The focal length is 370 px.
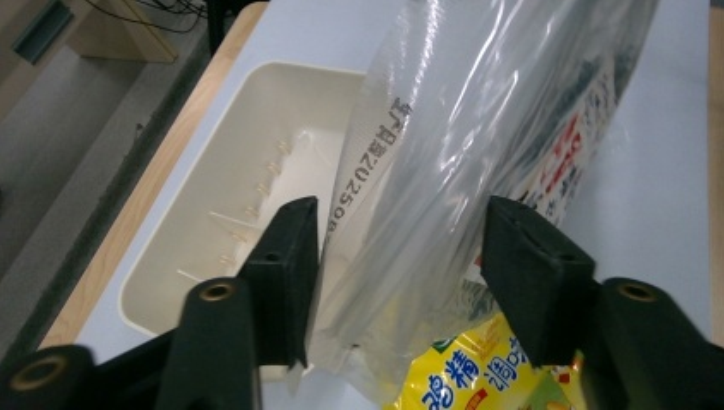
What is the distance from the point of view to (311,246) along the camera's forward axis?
9.2 centimetres

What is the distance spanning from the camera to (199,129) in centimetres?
44.1

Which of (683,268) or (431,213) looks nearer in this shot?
(431,213)

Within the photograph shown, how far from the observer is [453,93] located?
9.4cm

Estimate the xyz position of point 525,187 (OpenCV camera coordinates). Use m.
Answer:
(0.052, -0.005, 0.117)

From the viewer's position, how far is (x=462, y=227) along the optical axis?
9.7cm

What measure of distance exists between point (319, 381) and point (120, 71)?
1.763 m

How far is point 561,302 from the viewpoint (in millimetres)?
69

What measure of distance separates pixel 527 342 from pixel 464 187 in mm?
38

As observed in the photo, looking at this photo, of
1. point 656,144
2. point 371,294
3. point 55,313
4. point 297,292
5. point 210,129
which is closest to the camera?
point 297,292

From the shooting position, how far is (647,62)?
1.106 feet

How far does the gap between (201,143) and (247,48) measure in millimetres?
147

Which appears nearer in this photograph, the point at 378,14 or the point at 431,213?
the point at 431,213

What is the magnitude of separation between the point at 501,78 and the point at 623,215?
0.852 feet

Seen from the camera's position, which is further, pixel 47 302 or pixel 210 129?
pixel 47 302

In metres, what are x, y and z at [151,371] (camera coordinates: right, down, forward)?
(-0.036, 0.029, 0.064)

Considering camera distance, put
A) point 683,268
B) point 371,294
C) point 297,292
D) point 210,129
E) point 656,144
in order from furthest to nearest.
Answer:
point 210,129
point 656,144
point 683,268
point 371,294
point 297,292

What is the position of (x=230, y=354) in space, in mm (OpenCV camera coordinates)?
(-19, 21, 52)

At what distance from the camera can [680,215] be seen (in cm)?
27.8

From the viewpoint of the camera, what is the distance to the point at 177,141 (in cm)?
46.3

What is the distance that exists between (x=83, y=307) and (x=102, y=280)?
0.104 feet

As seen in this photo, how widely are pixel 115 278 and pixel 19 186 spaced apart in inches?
58.08

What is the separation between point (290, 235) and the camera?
0.269ft
